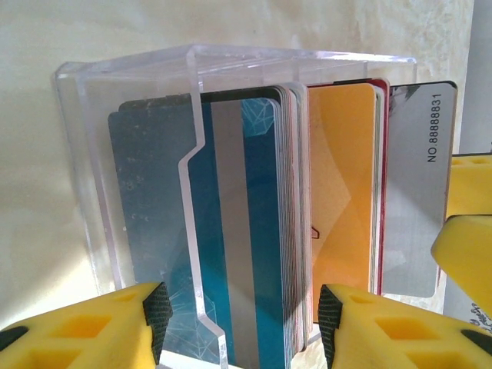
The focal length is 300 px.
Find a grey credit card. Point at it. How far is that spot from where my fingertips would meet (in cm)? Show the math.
Where the fingertips would meet: at (243, 297), depth ≈ 9.4 cm
Grey credit card: at (420, 124), depth ≈ 11.7 cm
Forward = object depth - fingertip depth = 11.7 - 9.4 = 2.3 cm
Right of the fingertips ≈ 7.0 cm
Down from the fingertips ≈ -5.9 cm
Straight-line distance = sqrt(forward^2 + right^2 + down^2) = sqrt(2.3^2 + 7.0^2 + (-5.9)^2) = 9.4 cm
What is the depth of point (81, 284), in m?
0.105
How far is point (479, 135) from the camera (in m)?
0.487
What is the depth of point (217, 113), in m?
0.085
